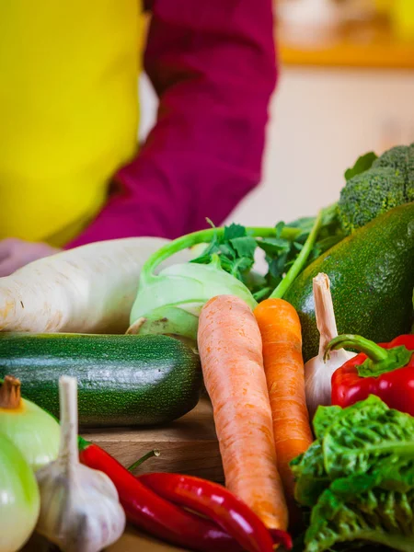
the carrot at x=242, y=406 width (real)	1.5 inches.
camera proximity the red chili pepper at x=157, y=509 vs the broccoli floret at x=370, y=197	The red chili pepper.
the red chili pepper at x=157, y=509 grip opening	0.9 inches.
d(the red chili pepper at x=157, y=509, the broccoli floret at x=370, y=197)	14.0 inches.
